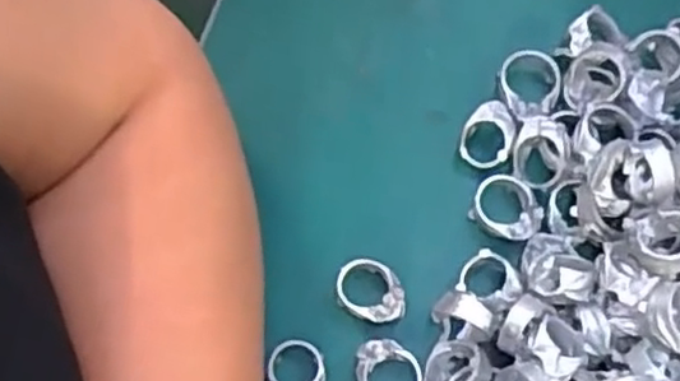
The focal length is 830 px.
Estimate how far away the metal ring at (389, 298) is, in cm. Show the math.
Edges: (335, 291), (404, 291)
Physical size ~ 2.8 cm
Size in the image = 404 - 335 = 69 px
Distance from the camera = focal length * physical size / size in the image = 830 * 2.8 / 69 = 33.7 cm
